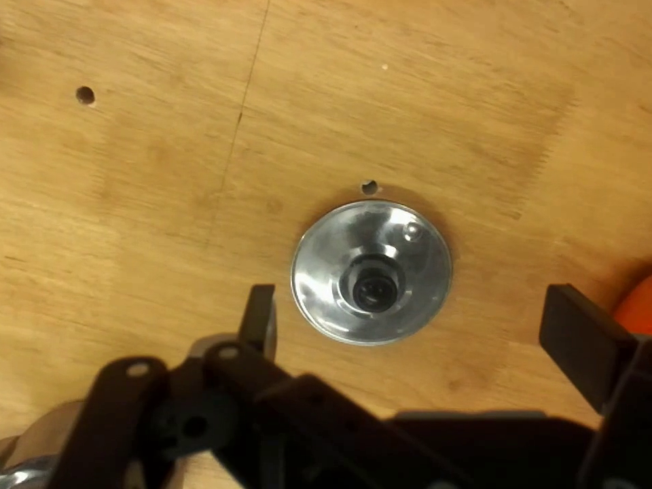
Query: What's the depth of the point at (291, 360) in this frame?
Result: around 0.330 m
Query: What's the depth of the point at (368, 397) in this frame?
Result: around 0.342 m
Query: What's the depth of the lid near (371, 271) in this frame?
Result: around 0.293 m
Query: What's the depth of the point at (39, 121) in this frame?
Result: around 0.273 m
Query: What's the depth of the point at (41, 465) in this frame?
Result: around 0.278 m
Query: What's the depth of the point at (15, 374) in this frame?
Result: around 0.331 m
